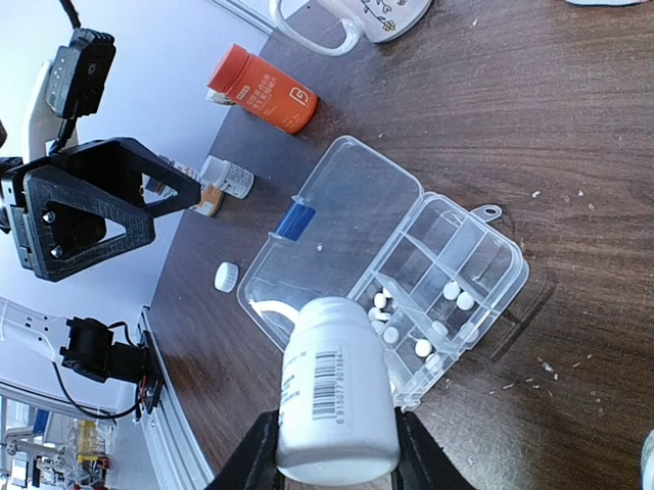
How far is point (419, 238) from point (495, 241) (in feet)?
0.142

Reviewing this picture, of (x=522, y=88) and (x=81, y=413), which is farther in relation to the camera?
(x=81, y=413)

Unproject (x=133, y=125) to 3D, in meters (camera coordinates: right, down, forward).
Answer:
(-0.417, -0.247, 0.619)

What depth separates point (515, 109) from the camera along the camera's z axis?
158mm

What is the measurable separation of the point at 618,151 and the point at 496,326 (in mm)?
94

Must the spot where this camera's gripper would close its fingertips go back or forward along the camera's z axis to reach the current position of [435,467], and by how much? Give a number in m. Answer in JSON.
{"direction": "back", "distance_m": 0.031}

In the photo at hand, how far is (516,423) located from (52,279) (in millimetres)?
243

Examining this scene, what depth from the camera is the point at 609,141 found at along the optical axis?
0.370 ft

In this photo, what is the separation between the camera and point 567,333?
0.107 metres

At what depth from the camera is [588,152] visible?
12.0cm

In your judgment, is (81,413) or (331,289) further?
(81,413)

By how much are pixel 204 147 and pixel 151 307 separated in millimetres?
364

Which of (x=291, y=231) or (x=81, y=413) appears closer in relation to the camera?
(x=291, y=231)

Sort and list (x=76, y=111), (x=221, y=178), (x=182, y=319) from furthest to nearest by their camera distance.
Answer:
1. (x=182, y=319)
2. (x=221, y=178)
3. (x=76, y=111)

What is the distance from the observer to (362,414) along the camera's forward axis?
7.3cm

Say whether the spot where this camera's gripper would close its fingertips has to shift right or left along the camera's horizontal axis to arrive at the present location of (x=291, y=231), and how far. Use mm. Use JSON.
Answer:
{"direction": "left", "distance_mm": 27}

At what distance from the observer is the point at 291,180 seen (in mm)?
322

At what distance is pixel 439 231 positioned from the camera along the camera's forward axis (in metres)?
0.160

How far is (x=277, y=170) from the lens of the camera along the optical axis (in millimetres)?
356

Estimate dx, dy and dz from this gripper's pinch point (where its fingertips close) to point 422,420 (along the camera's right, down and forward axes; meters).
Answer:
(0.040, 0.027, 0.048)

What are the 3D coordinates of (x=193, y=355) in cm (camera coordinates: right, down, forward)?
(-16.0, 13.1, 36.6)

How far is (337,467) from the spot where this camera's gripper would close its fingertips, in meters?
0.023

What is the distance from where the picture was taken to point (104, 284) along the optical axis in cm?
62.6

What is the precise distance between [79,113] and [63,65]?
1.36 inches

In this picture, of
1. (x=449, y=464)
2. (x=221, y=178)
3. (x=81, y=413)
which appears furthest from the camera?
(x=81, y=413)

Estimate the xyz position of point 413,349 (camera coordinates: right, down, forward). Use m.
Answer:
(0.039, 0.051, 0.157)

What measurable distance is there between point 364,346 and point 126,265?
2.343 feet
